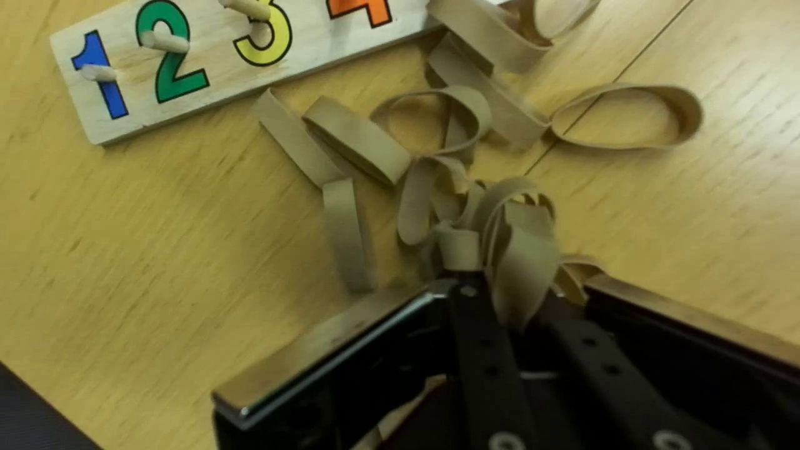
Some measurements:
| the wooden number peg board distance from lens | 0.21 meters. |
